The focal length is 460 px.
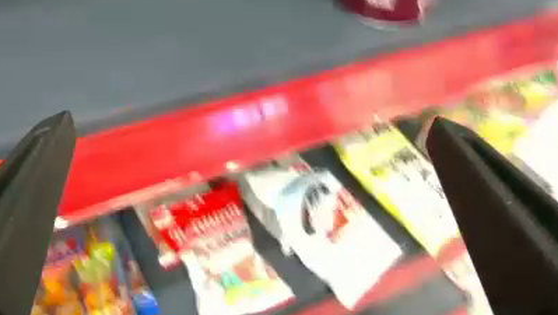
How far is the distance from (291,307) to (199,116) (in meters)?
0.446

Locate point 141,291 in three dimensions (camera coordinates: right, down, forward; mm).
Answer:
(-177, 173, 576)

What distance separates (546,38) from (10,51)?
36.0 centimetres

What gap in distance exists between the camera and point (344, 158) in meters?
0.750

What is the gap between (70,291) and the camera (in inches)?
21.29

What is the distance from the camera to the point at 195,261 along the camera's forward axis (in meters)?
0.621

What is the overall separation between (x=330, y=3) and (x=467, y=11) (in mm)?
91

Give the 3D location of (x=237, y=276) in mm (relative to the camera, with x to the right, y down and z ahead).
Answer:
(-58, 161, 624)

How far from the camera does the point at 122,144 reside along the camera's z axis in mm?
221

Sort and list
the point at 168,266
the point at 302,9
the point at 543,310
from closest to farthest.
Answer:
the point at 543,310 < the point at 302,9 < the point at 168,266

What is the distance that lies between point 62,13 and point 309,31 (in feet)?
0.527

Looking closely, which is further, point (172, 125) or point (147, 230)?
point (147, 230)

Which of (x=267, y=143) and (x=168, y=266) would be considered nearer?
(x=267, y=143)

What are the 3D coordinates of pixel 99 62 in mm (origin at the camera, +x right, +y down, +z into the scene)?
(-102, -55, 251)

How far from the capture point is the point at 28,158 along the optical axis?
0.315 ft

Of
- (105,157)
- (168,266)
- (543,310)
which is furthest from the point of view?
(168,266)

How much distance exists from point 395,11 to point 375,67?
0.158 ft

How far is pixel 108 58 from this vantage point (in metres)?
0.255

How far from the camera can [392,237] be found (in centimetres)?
71.1

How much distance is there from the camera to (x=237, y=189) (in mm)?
700

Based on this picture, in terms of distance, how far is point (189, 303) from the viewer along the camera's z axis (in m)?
0.589

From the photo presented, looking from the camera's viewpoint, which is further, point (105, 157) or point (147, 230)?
point (147, 230)

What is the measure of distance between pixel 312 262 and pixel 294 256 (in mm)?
29
